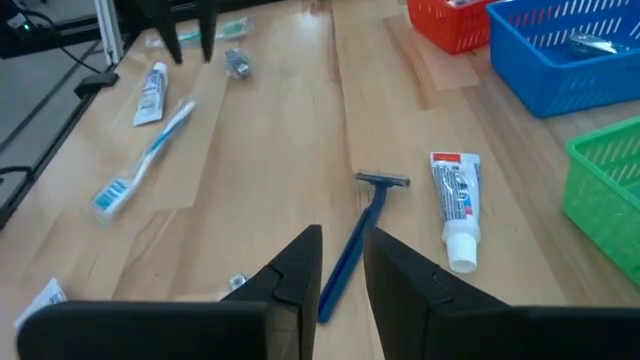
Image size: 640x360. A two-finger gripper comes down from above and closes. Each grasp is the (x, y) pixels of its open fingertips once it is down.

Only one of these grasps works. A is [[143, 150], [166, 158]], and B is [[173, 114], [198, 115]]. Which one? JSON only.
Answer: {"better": "A", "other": "off_balance"}

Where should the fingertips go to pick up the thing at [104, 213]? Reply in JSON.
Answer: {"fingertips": [[135, 160], [162, 163]]}

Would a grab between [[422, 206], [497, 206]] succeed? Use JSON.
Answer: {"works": true}

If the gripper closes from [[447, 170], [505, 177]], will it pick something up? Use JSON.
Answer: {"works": false, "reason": "finger_hits_object"}

